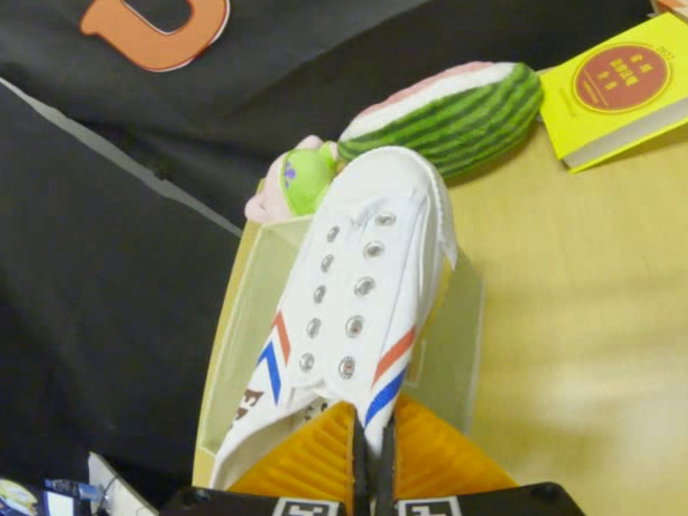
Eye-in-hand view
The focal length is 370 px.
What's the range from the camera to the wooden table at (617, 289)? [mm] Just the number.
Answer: 291
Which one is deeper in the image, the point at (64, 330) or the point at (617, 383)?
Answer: point at (64, 330)
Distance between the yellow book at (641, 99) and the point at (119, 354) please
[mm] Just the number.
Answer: 1120
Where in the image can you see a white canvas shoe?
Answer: (352, 299)
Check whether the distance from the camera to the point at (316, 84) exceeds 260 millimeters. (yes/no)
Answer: yes
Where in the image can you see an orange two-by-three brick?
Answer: not found
